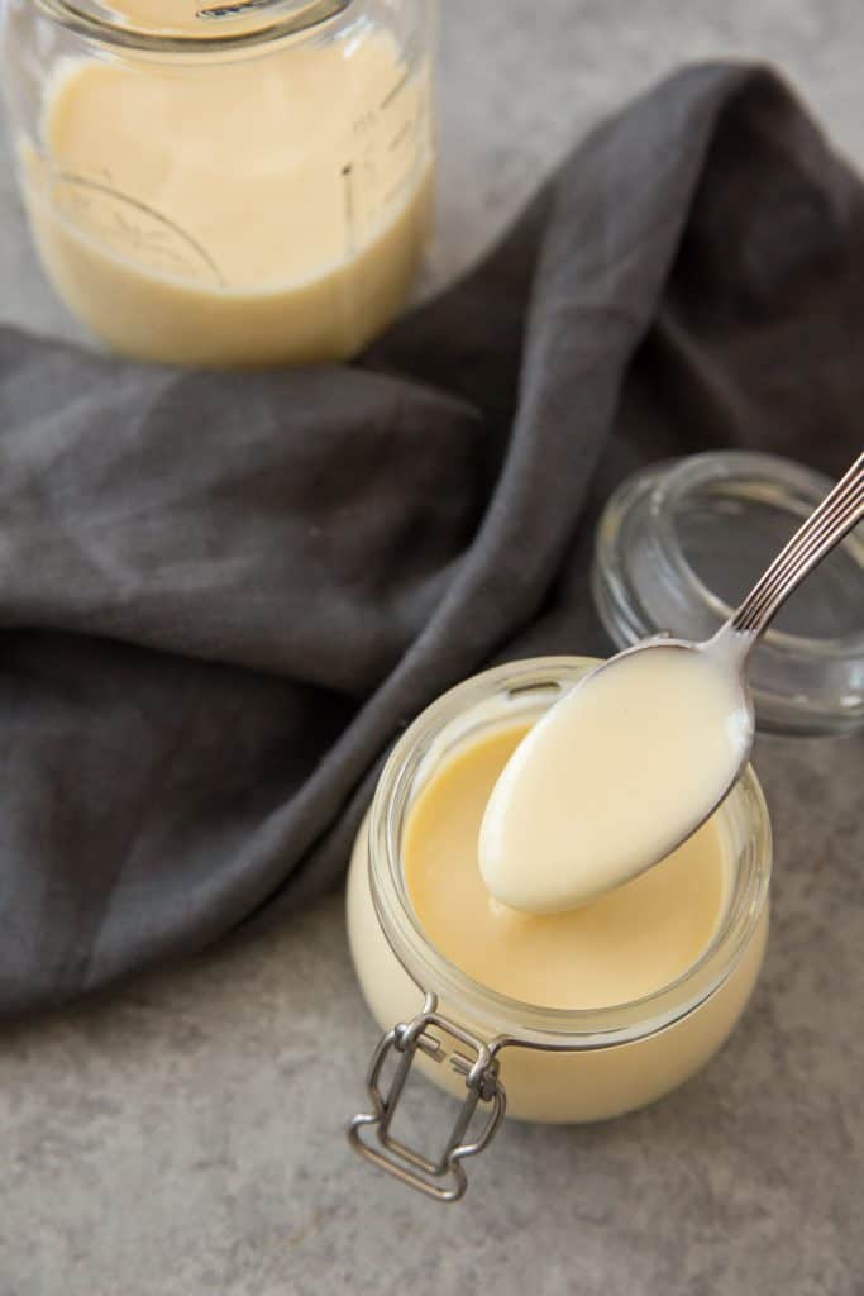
Given the metal wire bail clasp @ (386, 1105) and the creamy yellow liquid @ (235, 201), return the one farther from the camera.
Answer: creamy yellow liquid
what depth is the jar neck @ (478, 1000) at
(in mm)
Answer: 413
Before the grasp: does the metal wire bail clasp @ (386, 1105) fit within a 10 mm grip aperture? Write 1 for yes and 0 for no.
Answer: 0
Could a parallel gripper set to 60 mm close around the condensed milk @ (549, 970)? Write 1 for yes and 0 for no.
Answer: 0
i wonder if the creamy yellow liquid @ (235, 201) is wider than 64 mm
Write 1 for yes and 0 for no.
Answer: 1
width of the glass jar @ (495, 1023)? (in mm)
Answer: 75
Give your best guess for how wide the jar neck @ (478, 1000) is. (in mm)
Answer: 74
